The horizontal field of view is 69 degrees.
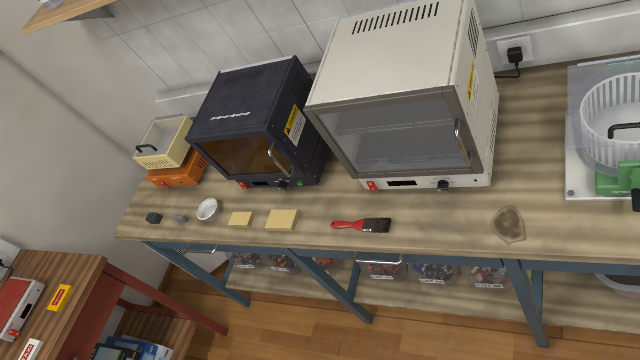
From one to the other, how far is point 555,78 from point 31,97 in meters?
2.149

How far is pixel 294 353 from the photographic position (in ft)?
6.915

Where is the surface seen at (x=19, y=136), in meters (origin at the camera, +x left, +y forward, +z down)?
(1.347, 2.081, -0.195)

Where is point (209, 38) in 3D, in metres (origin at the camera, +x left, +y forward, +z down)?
(0.382, 1.605, -0.489)

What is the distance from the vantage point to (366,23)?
1126 millimetres

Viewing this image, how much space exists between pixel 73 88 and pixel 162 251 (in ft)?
2.930

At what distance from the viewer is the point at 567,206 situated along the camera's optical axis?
3.377ft

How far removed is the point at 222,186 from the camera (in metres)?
1.629

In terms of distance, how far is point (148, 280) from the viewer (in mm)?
2639

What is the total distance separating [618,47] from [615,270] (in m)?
0.559

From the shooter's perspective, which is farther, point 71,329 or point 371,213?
point 71,329

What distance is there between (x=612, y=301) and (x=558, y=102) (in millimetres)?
704

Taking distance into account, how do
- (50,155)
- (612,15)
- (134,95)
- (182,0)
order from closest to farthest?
(612,15) < (182,0) < (134,95) < (50,155)

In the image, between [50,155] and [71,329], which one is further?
[50,155]

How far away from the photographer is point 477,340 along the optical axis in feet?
5.843

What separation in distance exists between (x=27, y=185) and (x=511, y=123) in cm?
203.7

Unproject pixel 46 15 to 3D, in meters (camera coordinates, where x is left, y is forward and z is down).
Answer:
(0.835, 1.417, -0.502)

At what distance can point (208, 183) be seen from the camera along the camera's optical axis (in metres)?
1.676

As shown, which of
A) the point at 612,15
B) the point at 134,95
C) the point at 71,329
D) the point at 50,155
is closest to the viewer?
the point at 612,15

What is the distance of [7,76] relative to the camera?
2048mm

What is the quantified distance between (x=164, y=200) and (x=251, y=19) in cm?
74.0

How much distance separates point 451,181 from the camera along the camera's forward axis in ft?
3.806

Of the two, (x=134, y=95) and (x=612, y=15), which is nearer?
(x=612, y=15)
